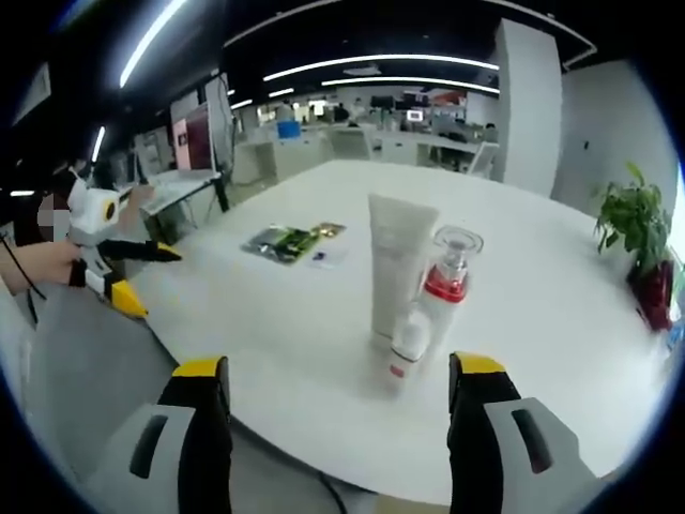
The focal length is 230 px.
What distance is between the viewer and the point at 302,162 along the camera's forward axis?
2644 millimetres

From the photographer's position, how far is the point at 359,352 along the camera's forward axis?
0.877 ft

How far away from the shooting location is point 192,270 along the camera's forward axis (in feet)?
1.42

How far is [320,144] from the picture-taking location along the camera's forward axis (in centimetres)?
237.9

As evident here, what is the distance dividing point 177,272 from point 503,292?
67.5 cm

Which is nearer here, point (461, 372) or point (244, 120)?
point (461, 372)

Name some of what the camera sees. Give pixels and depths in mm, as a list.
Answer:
- pump bottle (445, 286): 170 mm
- white tube (399, 267): 190 mm
- small white bottle (407, 346): 165 mm

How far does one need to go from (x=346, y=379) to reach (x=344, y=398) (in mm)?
25

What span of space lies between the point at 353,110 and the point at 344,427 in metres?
5.25

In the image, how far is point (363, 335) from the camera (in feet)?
0.94

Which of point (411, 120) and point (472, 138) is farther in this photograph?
point (411, 120)

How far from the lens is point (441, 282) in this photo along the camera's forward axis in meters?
0.17

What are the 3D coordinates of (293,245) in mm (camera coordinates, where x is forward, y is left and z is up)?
(482, 97, 27)

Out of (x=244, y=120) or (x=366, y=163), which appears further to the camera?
(x=244, y=120)

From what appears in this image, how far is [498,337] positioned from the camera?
25.2cm

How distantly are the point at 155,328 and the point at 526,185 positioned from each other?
10.598ft

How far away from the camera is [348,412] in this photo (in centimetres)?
20.3

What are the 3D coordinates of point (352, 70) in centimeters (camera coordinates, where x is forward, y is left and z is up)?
(361.7, -29.6, 403.5)
